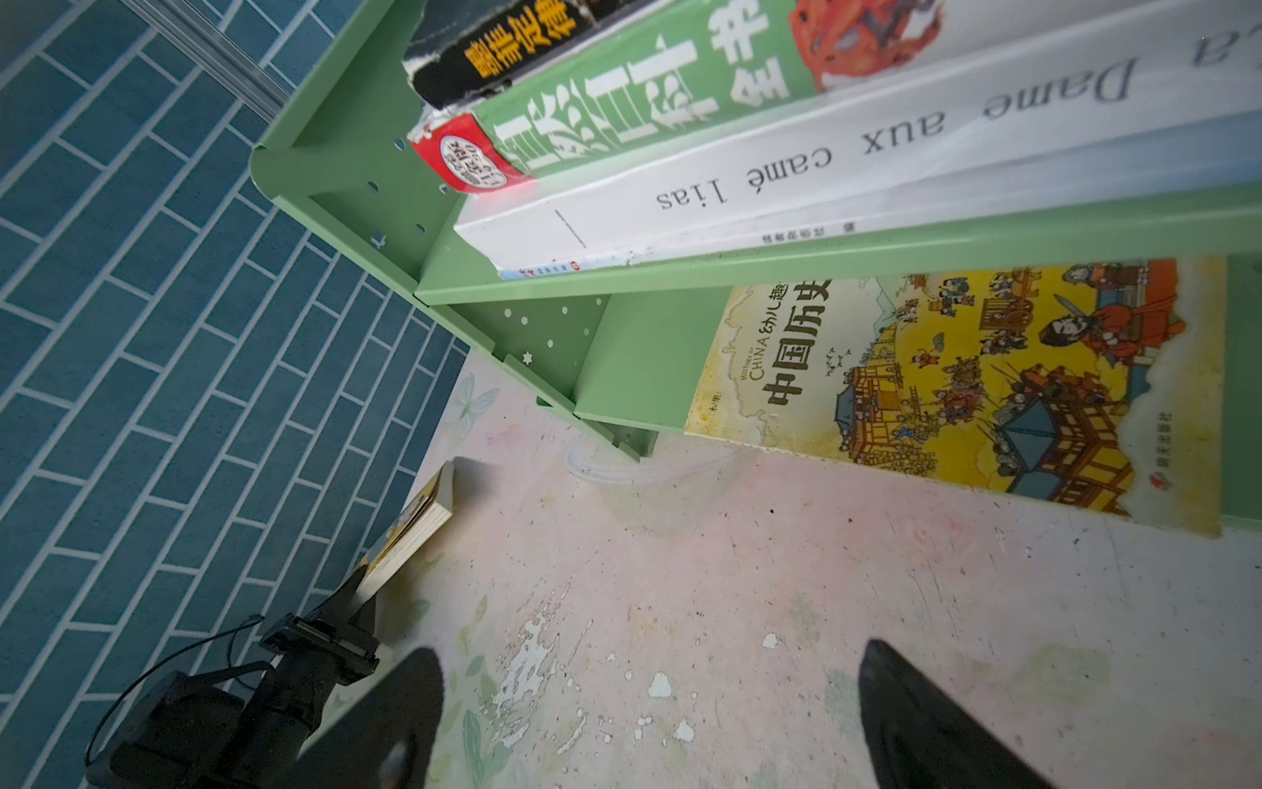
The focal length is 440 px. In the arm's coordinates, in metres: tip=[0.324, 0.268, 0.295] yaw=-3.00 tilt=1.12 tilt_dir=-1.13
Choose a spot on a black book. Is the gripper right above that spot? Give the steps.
Black book: at (480, 42)
Spot straight below the gripper: (857, 699)
Offset right in the picture: about -0.005 m
Offset up in the picture: about 0.134 m
Picture right, in the arm's axes = (cos(yaw), sin(yaw)) = (cos(-3.00), sin(-3.00)) = (-0.990, -0.141)
Picture up, in the arm's axes = (-sin(yaw), cos(yaw)) = (0.141, -0.990)
Move = offset right * picture right + offset up * picture up = -0.005 * (-0.990, -0.141) + 0.134 * (0.141, -0.990) = (0.024, -0.132) m
Target = tip + move = (0.324, 0.268) + (0.024, -0.132) = (0.348, 0.136) m
Length of the move = sqrt(0.024^2 + (-0.132)^2) = 0.134 m
Lined up (within 0.02 m)? 0.134 >= 0.02, so no
